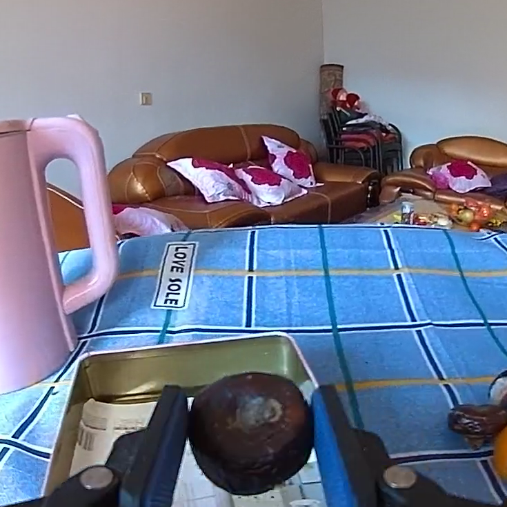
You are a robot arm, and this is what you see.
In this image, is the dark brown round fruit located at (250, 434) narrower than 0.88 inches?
Nope
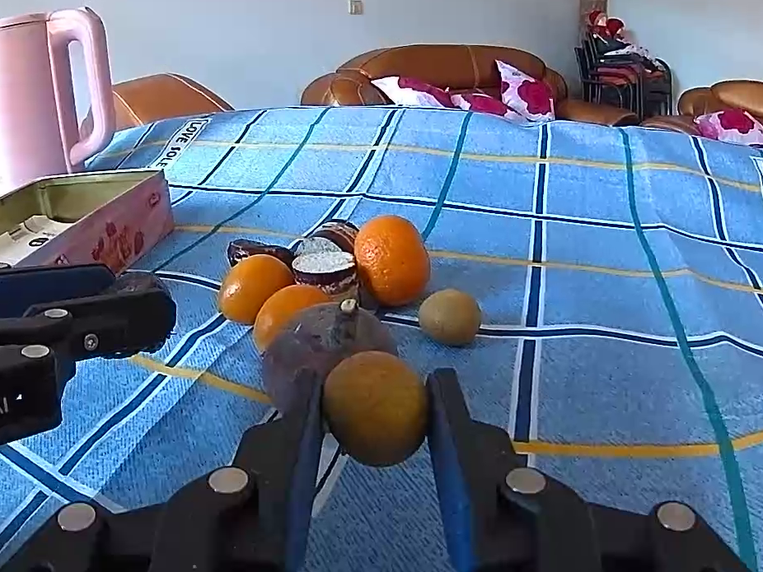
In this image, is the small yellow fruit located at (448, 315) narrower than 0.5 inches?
Nope
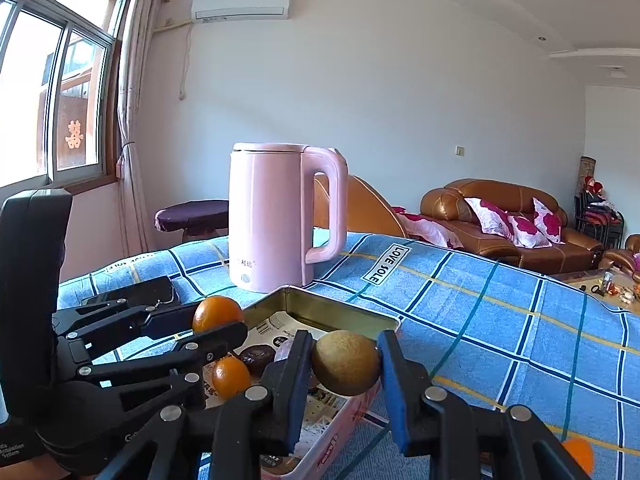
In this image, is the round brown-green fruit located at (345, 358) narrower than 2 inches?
Yep
